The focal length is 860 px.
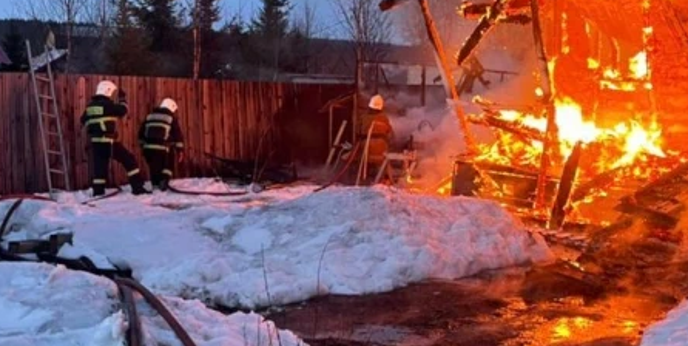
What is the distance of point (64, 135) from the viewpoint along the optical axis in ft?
47.1

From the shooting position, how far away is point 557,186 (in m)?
11.1

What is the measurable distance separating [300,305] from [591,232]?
13.7 feet

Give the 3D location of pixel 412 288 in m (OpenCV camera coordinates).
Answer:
(0.65, 1.06, 8.02)

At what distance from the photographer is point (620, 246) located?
30.1 ft

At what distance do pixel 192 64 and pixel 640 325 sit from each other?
24.5 m

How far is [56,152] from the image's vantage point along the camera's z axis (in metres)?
14.1

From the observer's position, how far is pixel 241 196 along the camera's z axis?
1263 centimetres

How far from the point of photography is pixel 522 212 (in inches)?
448

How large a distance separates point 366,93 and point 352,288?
12715 millimetres

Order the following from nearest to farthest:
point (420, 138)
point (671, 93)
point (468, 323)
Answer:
point (468, 323), point (671, 93), point (420, 138)

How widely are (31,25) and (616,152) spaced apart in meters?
27.4

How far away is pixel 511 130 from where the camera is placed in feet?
40.1

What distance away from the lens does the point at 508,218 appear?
9.57 meters

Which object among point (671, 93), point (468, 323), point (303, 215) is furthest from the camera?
point (671, 93)

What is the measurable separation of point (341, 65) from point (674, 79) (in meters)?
27.3

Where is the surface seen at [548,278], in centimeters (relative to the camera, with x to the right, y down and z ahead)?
(192, 99, 797)

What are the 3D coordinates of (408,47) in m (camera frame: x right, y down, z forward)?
(2.89, -5.64, 38.22)

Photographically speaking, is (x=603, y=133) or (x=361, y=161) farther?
(x=361, y=161)

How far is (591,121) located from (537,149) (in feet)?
3.48

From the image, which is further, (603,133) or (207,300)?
(603,133)

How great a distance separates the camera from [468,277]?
27.8ft

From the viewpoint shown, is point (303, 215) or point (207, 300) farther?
point (303, 215)
